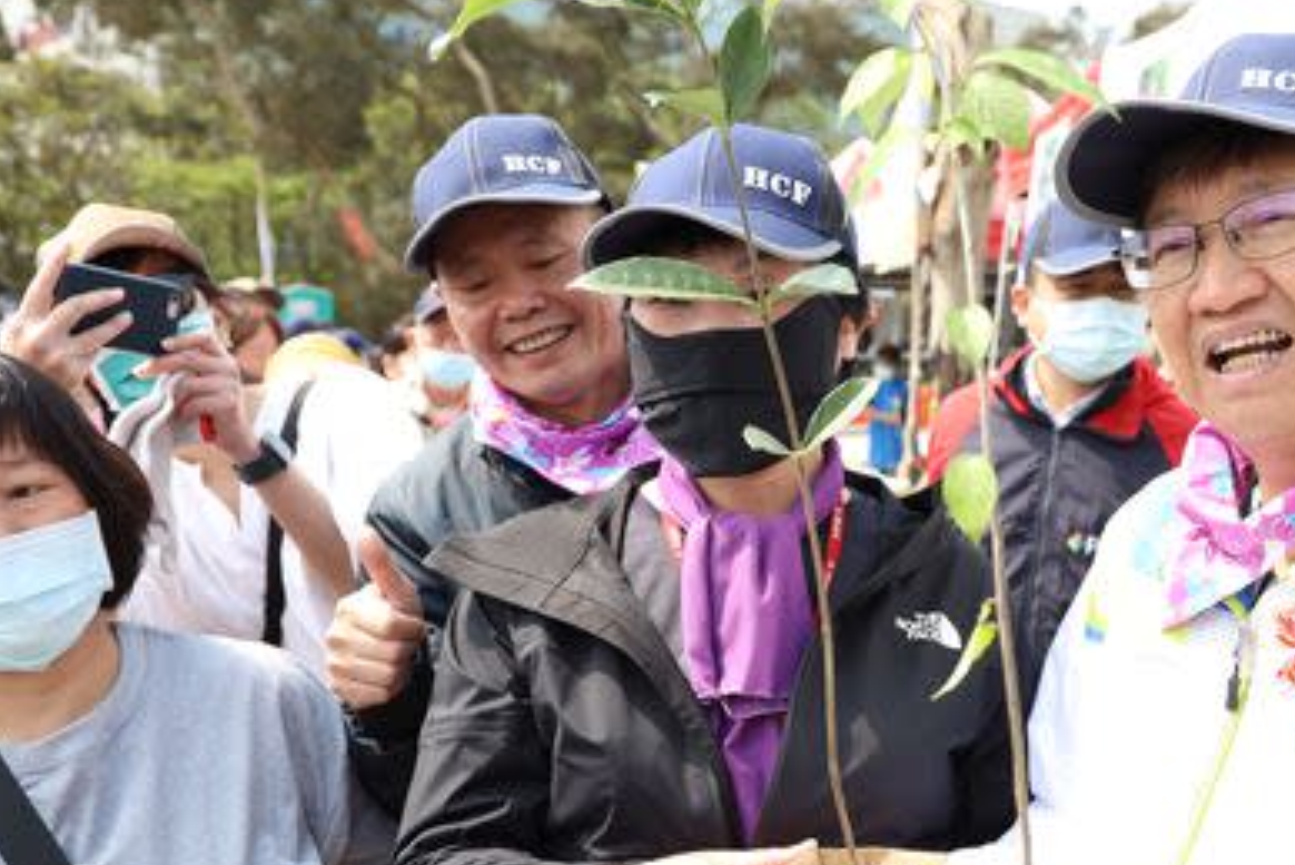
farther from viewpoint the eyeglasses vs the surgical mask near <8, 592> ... The surgical mask.
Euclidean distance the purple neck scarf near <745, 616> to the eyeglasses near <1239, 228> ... 411 mm.
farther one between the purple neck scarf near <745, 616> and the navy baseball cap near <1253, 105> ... The purple neck scarf.
